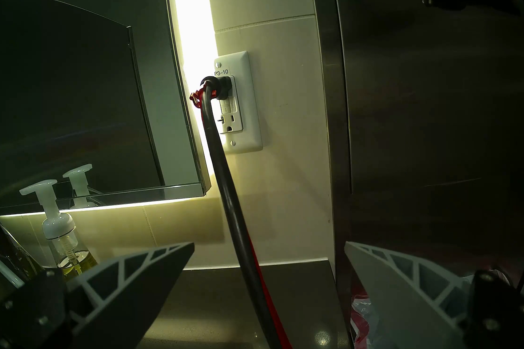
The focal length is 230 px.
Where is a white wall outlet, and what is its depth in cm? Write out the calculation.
Position in the image: (236, 115)
Endpoints: (226, 55), (241, 152)
Span in pixels = √((241 - 226)² + (152 - 55)²) = 98 px
Real span ≈ 12.1 cm
Distance = focal length · real span / span in pixels = 230 · 12.1 / 98 = 28.4 cm
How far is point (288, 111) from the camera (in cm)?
28.4
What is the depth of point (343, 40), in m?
0.25
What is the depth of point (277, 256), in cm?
35.2
